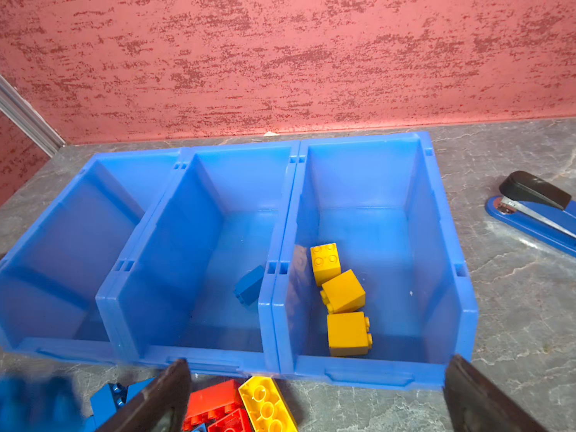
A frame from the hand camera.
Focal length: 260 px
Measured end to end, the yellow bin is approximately 0.25 m.
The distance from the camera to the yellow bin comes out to 0.19 m.
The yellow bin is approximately 0.15 m in width.
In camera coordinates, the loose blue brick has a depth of 0.31 m.
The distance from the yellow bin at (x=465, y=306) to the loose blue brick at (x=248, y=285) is 0.22 m.
